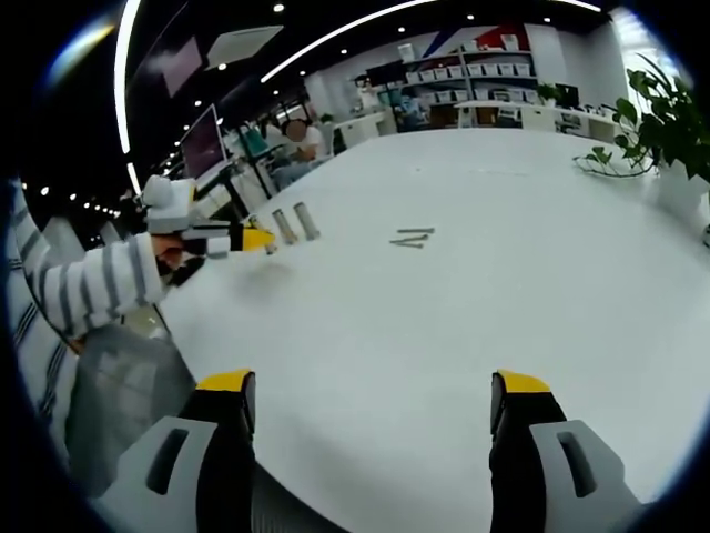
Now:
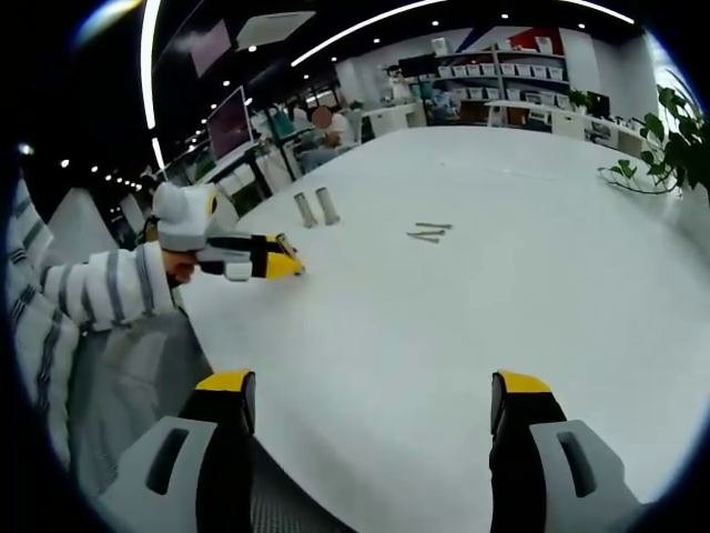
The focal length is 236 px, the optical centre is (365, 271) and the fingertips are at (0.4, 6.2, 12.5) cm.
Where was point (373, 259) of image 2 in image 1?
[358, 270]
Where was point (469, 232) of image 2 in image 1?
[452, 234]
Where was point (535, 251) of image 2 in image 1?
[519, 246]
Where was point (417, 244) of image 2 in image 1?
[401, 251]
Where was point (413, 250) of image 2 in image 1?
[397, 257]
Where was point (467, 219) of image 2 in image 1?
[448, 220]
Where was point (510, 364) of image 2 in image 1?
[508, 365]
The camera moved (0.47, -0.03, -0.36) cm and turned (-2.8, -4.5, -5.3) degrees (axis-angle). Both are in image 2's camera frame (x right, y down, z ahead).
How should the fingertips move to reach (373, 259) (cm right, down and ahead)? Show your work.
Same point in image 1: (358, 270)
Lens distortion: small
With the camera's turn undone = (358, 270) rotated by (2.8, 4.5, 5.3) degrees = (377, 259)
Shift in x = 377 - 373 = 4 px, too small to triangulate
Estimated depth ≈ 29.5 cm
Right of the camera = (x - centre x) × depth / focal length = (373 - 365) × 29.5 / 236 = 1.0 cm
Down from the camera = (y - centre y) × depth / focal length = (259 - 271) × 29.5 / 236 = -1.5 cm
From the fingertips = (right, down, depth) - fingertips = (1.0, -1.5, 29.5) - (0.4, 6.2, 12.5) = (0.6, -7.7, 17.0) cm
Between the fingers? no
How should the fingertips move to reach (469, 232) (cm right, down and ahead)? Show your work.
Same point in image 1: (452, 234)
Lens distortion: small
With the camera's turn undone = (452, 234) rotated by (2.8, 4.5, 5.3) degrees = (478, 230)
Shift in x = 478 - 469 = 9 px, too small to triangulate
Estimated depth ≈ 28.2 cm
Right of the camera ≈ 13.5 cm
Down from the camera ≈ -5.0 cm
From the fingertips = (right, down, depth) - fingertips = (13.5, -5.0, 28.2) - (0.4, 6.2, 12.5) = (13.1, -11.2, 15.7) cm
Between the fingers? no
